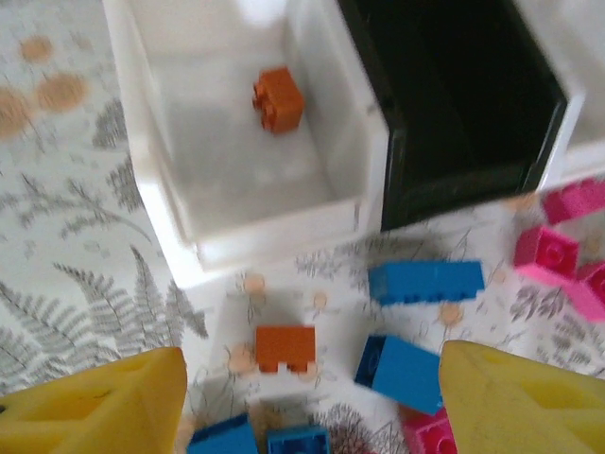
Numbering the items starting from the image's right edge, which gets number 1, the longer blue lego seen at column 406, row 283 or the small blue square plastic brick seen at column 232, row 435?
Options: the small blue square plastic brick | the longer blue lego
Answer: the longer blue lego
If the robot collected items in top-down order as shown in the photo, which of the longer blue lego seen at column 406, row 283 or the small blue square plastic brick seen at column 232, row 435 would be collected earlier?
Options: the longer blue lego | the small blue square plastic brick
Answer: the longer blue lego
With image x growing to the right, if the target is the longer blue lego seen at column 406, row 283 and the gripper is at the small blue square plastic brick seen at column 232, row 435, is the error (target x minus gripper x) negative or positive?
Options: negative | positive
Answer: positive
